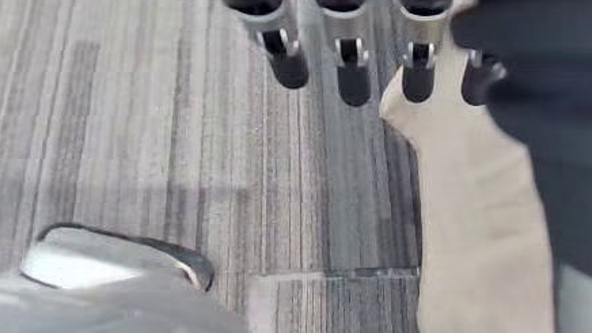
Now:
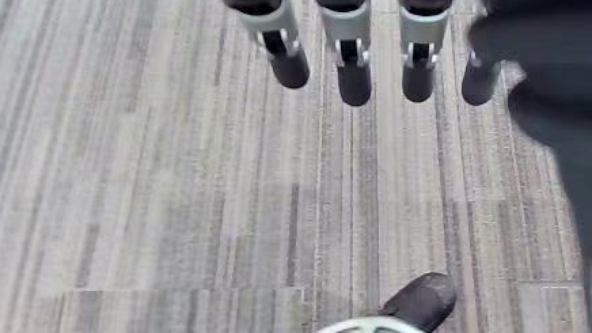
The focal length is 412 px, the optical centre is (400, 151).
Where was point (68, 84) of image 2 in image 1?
out of view
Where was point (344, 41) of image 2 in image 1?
on the gripper
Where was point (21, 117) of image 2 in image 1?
out of view
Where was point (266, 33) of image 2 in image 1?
on the gripper
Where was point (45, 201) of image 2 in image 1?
out of view
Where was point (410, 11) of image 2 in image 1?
on the gripper
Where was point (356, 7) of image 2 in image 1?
on the gripper
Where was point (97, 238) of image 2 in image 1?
out of view
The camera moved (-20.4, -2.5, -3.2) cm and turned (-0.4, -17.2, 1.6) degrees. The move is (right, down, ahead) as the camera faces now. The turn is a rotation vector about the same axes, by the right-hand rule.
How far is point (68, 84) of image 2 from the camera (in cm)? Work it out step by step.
Same point in image 1: out of view, so can't triangulate
Estimated depth ≈ 60.9 cm
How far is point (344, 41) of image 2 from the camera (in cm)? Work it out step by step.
Same point in image 1: it moves with the camera, so can't triangulate
Estimated depth ≈ 15.7 cm
